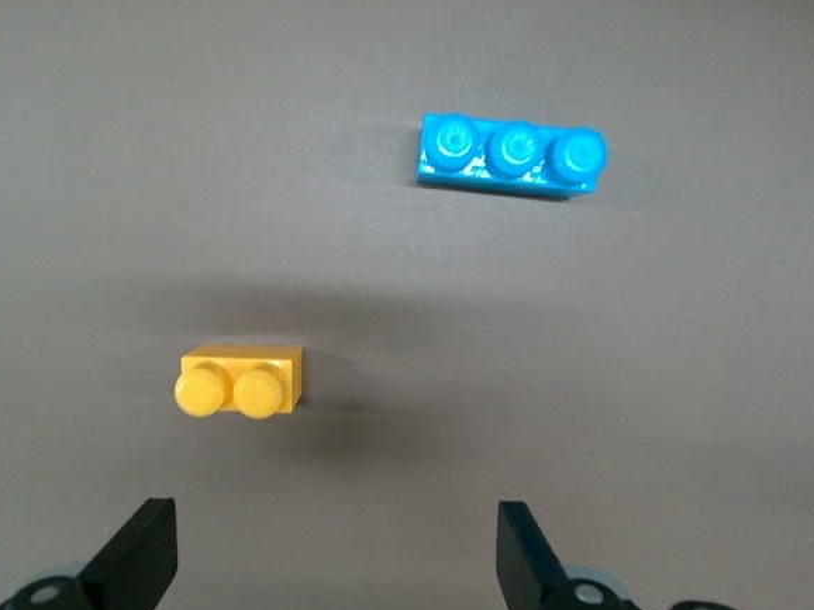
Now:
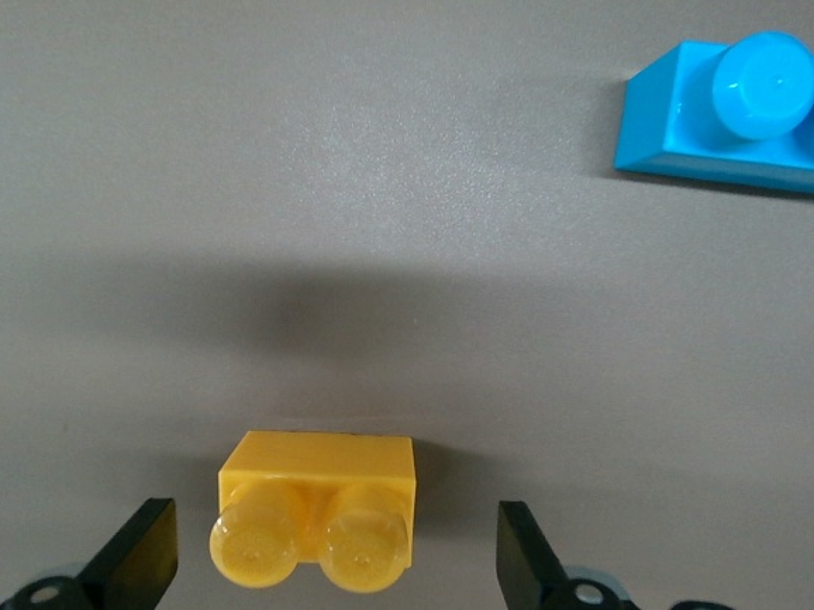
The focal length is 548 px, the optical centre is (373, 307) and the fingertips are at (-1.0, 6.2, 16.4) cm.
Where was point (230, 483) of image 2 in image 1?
[188, 362]
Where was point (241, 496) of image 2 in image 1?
[194, 368]
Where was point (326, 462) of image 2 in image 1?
[245, 355]
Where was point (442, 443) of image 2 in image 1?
[321, 350]
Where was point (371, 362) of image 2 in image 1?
[275, 301]
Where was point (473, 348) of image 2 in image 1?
[336, 291]
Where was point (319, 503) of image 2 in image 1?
[239, 374]
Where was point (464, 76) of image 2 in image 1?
[323, 128]
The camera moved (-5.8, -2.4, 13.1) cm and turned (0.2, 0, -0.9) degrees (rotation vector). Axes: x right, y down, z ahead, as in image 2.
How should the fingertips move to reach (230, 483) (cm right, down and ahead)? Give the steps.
In image 1: (188, 362)
Lens distortion: small
Without the rotation = (188, 362) rotated by (-0.2, 0, 0.9) degrees = (187, 361)
Shift in y = 361 - 483 = -122 px
Pixels from centre = 361 - 307 = 54 px
Depth = (focal length * move down - pixels from centre * move ahead) / shift = (548 * (-2.4) - 54 * 13.1) / (-122) = (-1315.2 - 707.4) / (-122) = -2022.6 / (-122) = 16.6 cm
Right of the camera = (x - centre x) * depth / focal length = (230 - 373) * 16.6 / 548 = -4.3 cm
Down from the camera = (y - centre y) * depth / focal length = (483 - 307) * 16.6 / 548 = 5.3 cm
From the fingertips = (right, down, depth) - fingertips = (-4.3, 5.3, 16.6) - (-1.0, 6.2, 16.4) = (-3.3, -0.9, 0.2) cm
Between the fingers? maybe
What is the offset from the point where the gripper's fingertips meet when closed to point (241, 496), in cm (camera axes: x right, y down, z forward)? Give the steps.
In image 1: (194, 368)
Lens distortion: small
Without the rotation = (194, 368) rotated by (-0.2, 0, 0.9) degrees = (193, 367)
Shift in y = 367 - 496 = -129 px
Pixels from centre = 367 - 307 = 60 px
Depth = (focal length * move down - pixels from centre * move ahead) / shift = (548 * (-2.4) - 60 * 13.1) / (-129) = (-1315.2 - 786) / (-129) = -2101.2 / (-129) = 16.3 cm
Right of the camera = (x - centre x) * depth / focal length = (241 - 373) * 16.3 / 548 = -3.9 cm
Down from the camera = (y - centre y) * depth / focal length = (496 - 307) * 16.3 / 548 = 5.6 cm
From the fingertips = (right, down, depth) - fingertips = (-3.9, 5.6, 16.3) - (-1.0, 6.2, 16.4) = (-2.9, -0.6, -0.1) cm
Between the fingers? maybe
